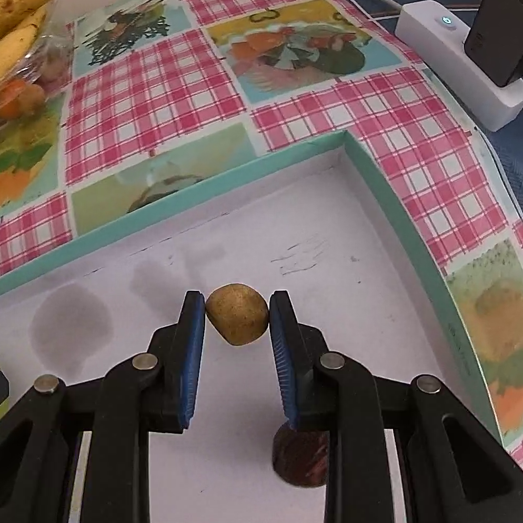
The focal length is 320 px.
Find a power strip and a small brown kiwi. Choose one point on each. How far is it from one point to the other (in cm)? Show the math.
Power strip: pixel (461, 67), depth: about 16.3 cm
Small brown kiwi: pixel (238, 313), depth: about 11.8 cm
Gap in the image plane: about 20.8 cm
Depth gap = 16.3 - 11.8 = 4.5 cm
Total distance = sqrt(gap in the image plane^2 + depth gap^2) = sqrt(20.8^2 + 4.5^2) = 21.3 cm
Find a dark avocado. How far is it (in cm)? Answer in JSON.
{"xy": [301, 456], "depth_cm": 9.4}
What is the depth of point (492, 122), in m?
0.161
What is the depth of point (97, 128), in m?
0.202
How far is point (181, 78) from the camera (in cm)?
20.7
